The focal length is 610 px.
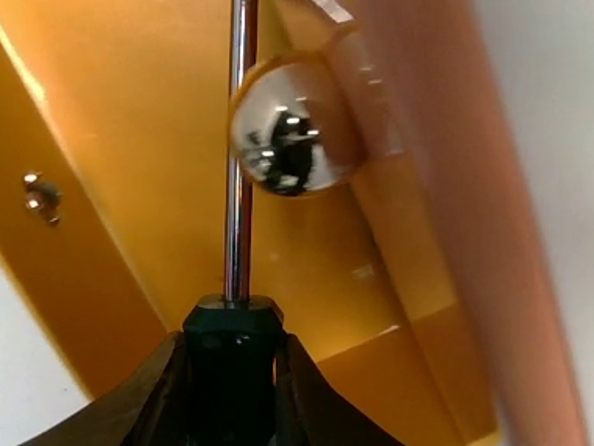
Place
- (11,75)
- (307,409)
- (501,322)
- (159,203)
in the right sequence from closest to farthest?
(501,322) → (307,409) → (11,75) → (159,203)

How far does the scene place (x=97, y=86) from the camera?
0.200 m

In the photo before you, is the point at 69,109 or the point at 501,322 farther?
the point at 69,109

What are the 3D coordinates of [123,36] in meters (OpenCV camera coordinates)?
(-0.055, -0.059, 0.197)

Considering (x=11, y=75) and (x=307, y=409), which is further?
(x=11, y=75)

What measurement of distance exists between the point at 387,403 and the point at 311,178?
0.118m

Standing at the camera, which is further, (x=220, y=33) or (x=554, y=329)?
(x=220, y=33)

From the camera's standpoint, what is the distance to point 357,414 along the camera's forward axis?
9.4cm

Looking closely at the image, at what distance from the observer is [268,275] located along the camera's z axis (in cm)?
22.5

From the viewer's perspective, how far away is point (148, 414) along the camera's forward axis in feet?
0.299

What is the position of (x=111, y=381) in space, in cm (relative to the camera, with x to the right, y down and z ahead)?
(-5.2, 4.4, 16.4)

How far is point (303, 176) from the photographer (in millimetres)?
96

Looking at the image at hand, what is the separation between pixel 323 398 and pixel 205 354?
0.127 ft

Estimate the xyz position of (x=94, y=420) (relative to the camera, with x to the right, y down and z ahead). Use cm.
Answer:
(-3.0, 2.9, 8.7)

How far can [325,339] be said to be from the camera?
0.763ft

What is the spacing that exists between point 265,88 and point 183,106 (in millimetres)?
117

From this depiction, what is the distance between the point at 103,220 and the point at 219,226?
1.60 inches

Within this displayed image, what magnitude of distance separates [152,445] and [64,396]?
295 millimetres

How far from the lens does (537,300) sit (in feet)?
0.210

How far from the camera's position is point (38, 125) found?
19.3 cm

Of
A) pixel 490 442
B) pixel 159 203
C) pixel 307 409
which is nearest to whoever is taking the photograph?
pixel 307 409

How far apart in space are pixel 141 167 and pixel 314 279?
0.242ft

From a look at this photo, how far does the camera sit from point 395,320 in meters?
0.229
